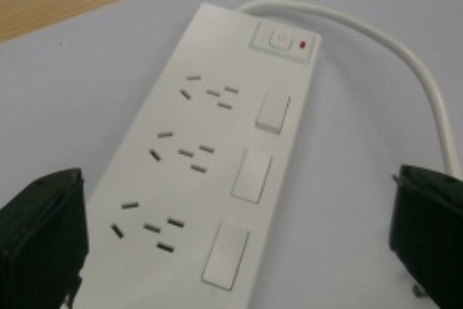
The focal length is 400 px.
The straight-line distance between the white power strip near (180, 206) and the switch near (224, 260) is 3.3 centimetres.
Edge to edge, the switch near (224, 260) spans 1.4 centimetres.
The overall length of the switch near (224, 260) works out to 2.9 centimetres.
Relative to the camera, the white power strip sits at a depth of 18.7 centimetres.
